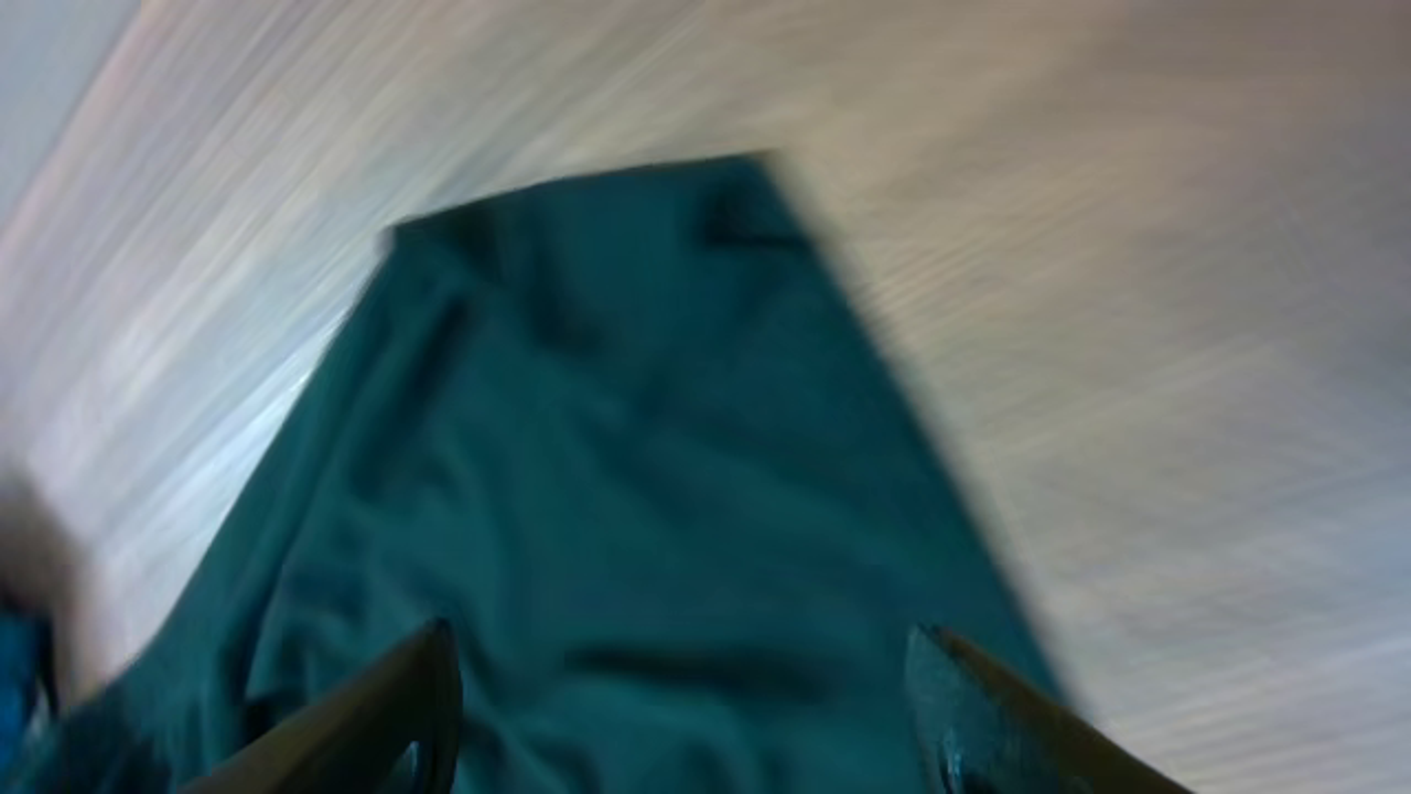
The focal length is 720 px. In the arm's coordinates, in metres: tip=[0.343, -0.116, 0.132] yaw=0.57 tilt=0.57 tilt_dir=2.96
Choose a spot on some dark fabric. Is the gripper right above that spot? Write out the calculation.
Dark fabric: pixel (600, 464)
Spot straight below the gripper: (893, 485)
Error right in the picture ≈ -0.110 m
Error up in the picture ≈ -0.002 m
Picture right, in the arm's axes = (cos(yaw), sin(yaw)) = (cos(0.57), sin(0.57)) = (0.842, 0.540)
Picture up, in the arm's axes = (-sin(yaw), cos(yaw)) = (-0.540, 0.842)
Move = error right * picture right + error up * picture up = -0.110 * (0.842, 0.540) + (-0.002) * (-0.540, 0.842) = (-0.092, -0.061) m
Target = tip + move = (0.343, -0.116) + (-0.092, -0.061) = (0.251, -0.177) m
Distance to move = sqrt((-0.092)^2 + (-0.061)^2) = 0.110 m
Lined up (within 0.02 m)? 0.110 >= 0.02, so no
